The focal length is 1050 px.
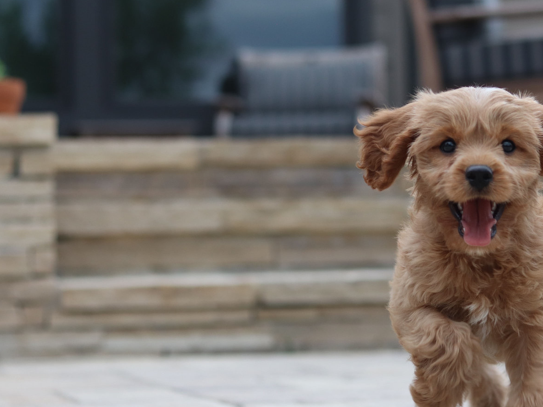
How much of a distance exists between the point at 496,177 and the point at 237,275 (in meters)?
3.52

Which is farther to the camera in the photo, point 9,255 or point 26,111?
point 26,111

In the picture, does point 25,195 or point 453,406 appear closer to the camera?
point 453,406

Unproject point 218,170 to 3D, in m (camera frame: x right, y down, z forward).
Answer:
(-0.32, -0.20, 6.29)

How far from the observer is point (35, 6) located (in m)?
8.79

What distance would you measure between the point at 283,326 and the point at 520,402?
2.94 meters

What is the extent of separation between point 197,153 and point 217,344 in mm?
1367

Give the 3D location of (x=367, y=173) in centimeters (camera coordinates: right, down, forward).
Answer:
(25, -8, 268)

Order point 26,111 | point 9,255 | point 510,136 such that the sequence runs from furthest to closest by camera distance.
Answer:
point 26,111 → point 9,255 → point 510,136

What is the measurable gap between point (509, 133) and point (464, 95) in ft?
0.44

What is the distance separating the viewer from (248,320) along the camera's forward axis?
5.25 meters

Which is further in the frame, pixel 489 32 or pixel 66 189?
pixel 489 32

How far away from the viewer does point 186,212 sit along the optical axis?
565cm

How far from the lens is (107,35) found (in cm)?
856

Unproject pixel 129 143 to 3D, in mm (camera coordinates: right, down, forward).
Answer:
(-829, -350, 6158)

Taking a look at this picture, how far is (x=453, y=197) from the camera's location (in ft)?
7.44

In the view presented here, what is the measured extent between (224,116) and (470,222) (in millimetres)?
5679

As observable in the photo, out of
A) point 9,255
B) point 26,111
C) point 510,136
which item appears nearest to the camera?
point 510,136

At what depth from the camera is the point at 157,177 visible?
20.3 ft

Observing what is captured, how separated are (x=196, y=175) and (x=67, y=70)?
108 inches

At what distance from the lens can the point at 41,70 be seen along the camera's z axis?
28.7 ft

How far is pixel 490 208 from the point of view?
2346 millimetres

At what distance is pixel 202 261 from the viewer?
18.8 ft
